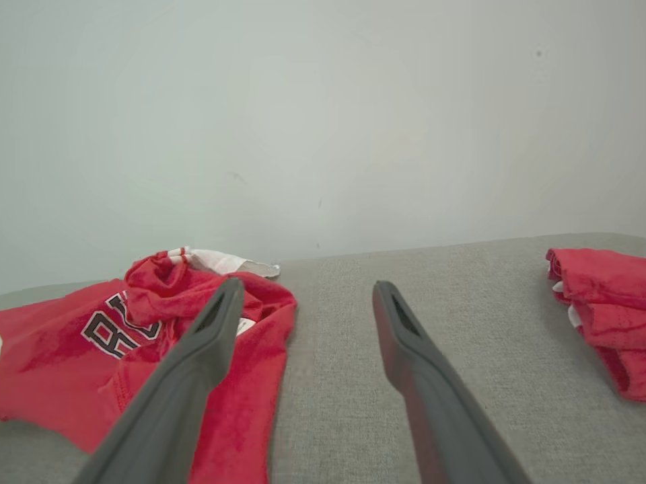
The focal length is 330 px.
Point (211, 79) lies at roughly 606 millimetres from the camera.
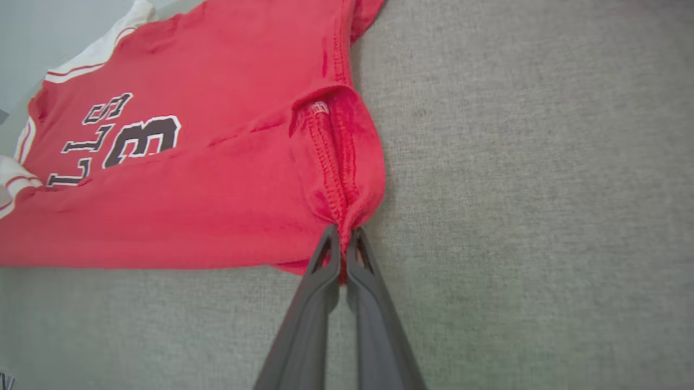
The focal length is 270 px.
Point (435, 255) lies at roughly 111 millimetres from the camera.
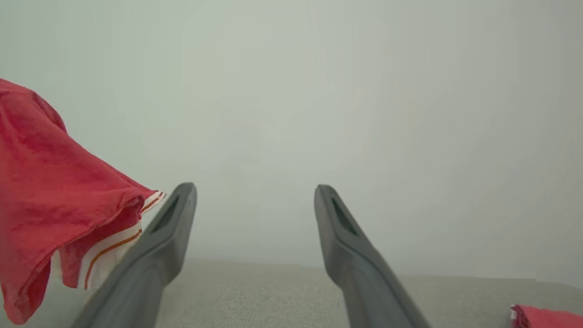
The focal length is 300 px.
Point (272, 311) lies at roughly 354 millimetres from the camera.
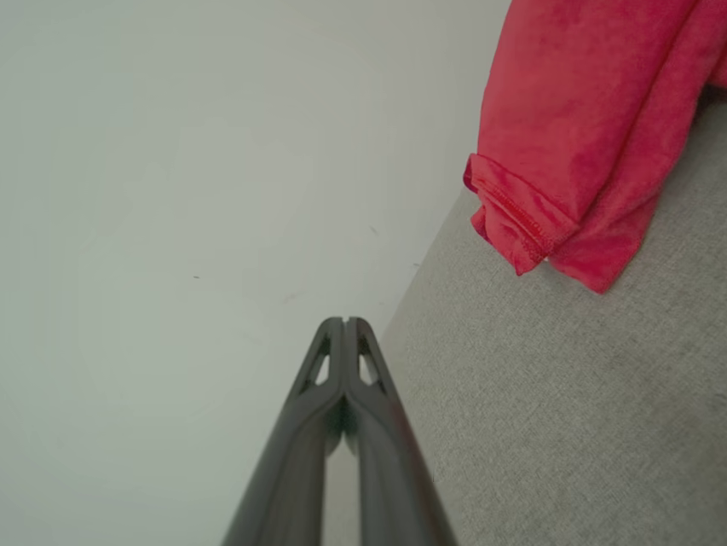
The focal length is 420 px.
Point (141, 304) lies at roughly 701 millimetres from the camera.
